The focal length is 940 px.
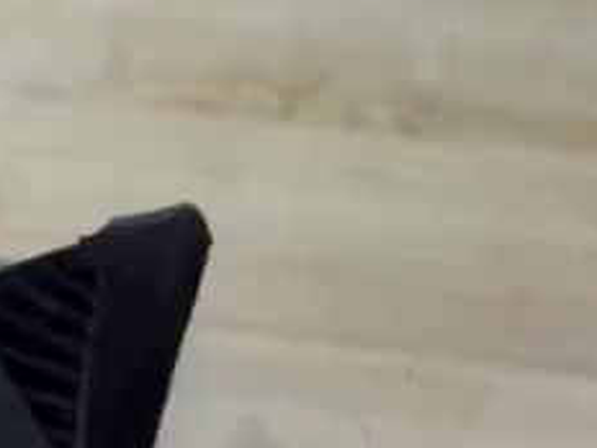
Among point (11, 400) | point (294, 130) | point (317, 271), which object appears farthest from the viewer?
point (294, 130)

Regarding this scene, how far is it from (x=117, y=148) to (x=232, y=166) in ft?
0.225

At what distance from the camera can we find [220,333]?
1.663 feet

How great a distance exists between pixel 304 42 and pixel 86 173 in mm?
158

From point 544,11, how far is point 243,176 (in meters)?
0.234

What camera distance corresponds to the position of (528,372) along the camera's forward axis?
491 mm

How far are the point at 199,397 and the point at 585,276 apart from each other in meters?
0.218

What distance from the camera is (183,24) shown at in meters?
0.610

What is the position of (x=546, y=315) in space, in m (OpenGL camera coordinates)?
(0.135, -0.050, -0.505)

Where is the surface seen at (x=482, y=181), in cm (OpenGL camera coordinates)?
(10.9, 2.5, -54.7)

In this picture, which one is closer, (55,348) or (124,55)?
(55,348)

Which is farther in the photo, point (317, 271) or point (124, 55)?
point (124, 55)

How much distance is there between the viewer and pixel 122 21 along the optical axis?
61.2 cm

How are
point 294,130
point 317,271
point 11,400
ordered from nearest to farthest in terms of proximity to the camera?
point 11,400 → point 317,271 → point 294,130

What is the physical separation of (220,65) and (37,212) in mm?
141

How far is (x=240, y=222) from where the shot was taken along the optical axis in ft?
1.765

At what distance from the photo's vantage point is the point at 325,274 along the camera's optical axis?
0.521 meters

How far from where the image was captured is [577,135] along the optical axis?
1.839 feet

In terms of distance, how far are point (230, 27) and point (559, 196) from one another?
23.6 cm

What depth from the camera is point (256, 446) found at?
1.569 feet

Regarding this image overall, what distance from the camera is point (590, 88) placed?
0.578 m

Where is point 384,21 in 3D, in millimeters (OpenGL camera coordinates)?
(57, 133, -609)
